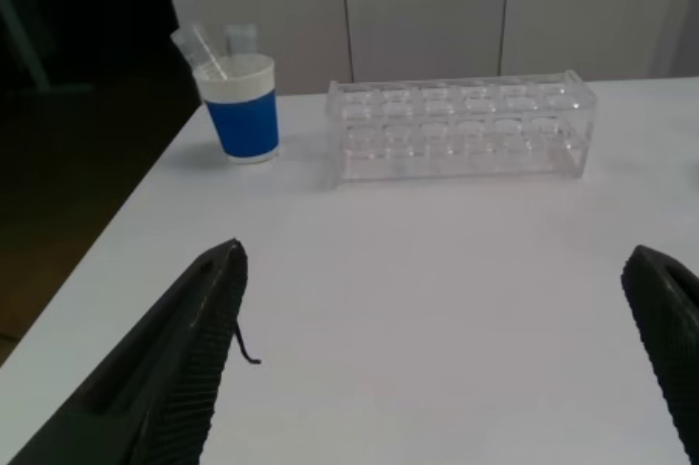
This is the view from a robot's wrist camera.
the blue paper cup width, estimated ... 2.5 inches.
